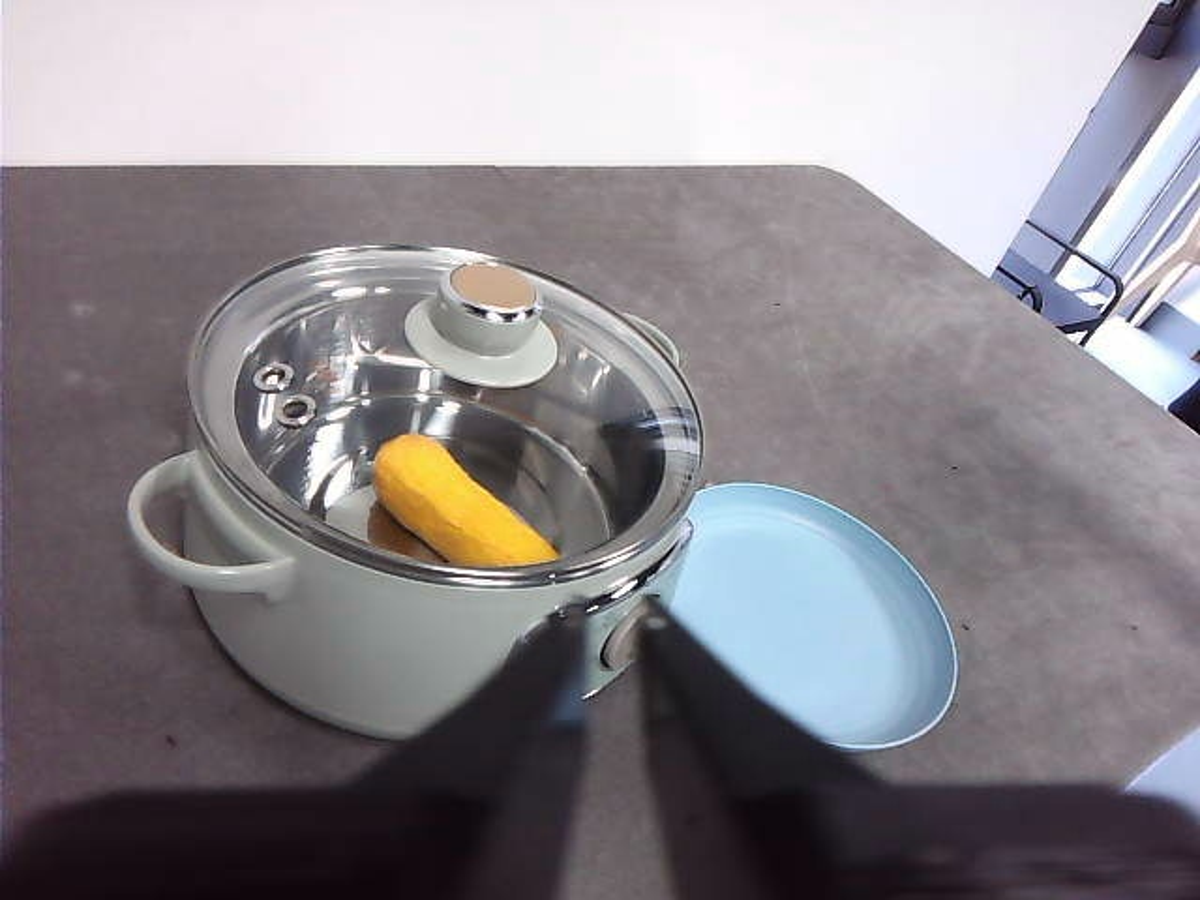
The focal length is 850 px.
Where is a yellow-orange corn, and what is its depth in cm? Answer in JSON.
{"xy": [460, 505], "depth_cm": 41.3}
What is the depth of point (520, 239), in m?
0.813
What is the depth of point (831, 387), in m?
0.768
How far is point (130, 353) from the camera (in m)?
0.566
